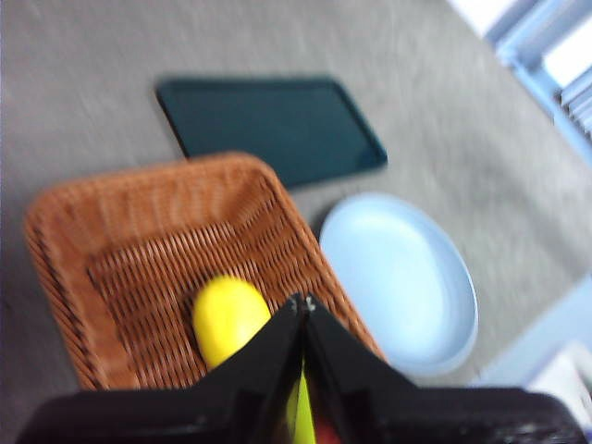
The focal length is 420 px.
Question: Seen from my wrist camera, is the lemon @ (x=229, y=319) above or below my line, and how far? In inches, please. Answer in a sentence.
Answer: You need 3.7 inches down.

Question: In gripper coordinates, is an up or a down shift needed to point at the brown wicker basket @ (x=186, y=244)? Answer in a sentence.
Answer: It's down in the gripper's frame.

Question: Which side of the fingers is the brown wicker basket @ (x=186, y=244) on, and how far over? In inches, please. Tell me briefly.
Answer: About 4.0 inches left, I think.

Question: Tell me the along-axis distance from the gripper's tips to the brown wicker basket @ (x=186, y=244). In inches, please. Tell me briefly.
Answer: Approx. 8.7 inches.

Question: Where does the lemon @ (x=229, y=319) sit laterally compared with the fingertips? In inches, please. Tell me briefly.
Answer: Just about 2.0 inches left.

